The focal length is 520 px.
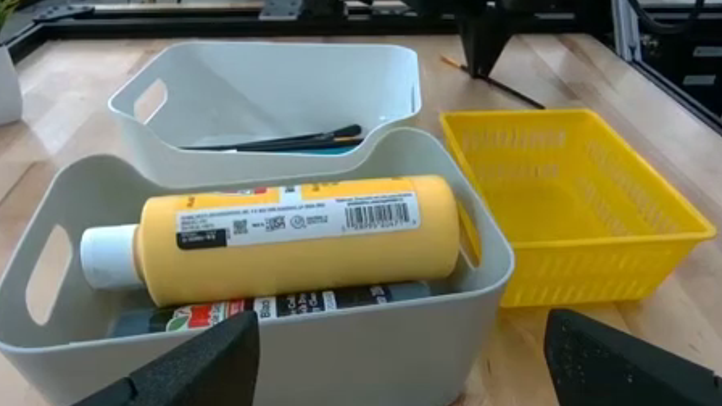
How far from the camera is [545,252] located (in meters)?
0.26

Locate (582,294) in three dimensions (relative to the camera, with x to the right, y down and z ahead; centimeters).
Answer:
(12.1, 5.0, 28.3)

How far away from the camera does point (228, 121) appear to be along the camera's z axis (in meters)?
0.45

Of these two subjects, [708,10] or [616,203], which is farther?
[708,10]

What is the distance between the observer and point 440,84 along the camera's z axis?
1.868 ft

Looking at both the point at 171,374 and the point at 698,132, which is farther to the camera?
the point at 698,132

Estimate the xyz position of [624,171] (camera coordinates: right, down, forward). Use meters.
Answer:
(0.163, -0.019, 0.325)

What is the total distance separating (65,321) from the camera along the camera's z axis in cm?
22.0

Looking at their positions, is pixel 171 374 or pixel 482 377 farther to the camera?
pixel 482 377

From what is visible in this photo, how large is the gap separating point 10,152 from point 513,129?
41.1cm

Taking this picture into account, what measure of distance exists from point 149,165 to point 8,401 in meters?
0.16

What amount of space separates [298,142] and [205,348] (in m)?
0.35

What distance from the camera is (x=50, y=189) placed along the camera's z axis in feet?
0.81

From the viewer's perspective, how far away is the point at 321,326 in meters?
0.18

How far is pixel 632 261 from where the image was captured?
10.45 inches

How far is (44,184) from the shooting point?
40.0 cm

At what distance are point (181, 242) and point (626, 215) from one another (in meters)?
0.26

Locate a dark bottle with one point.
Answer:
(319,303)
